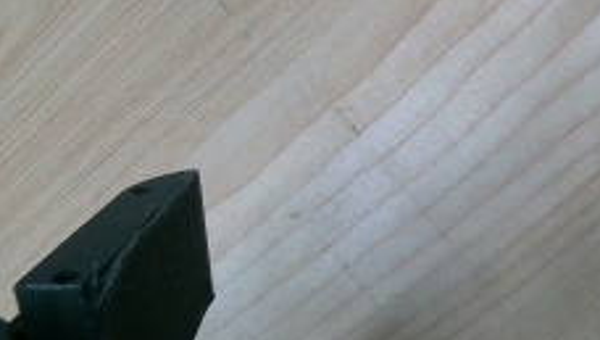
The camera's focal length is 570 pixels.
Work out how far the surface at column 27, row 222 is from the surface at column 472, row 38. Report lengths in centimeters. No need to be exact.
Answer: 14 cm
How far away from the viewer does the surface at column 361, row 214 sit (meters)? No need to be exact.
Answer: 0.14 m
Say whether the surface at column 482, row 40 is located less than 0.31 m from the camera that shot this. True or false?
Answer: true
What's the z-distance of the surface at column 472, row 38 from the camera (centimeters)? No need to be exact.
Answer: 14 cm
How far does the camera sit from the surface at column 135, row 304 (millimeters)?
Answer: 79 mm
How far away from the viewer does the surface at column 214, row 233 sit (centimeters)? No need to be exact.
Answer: 15 cm
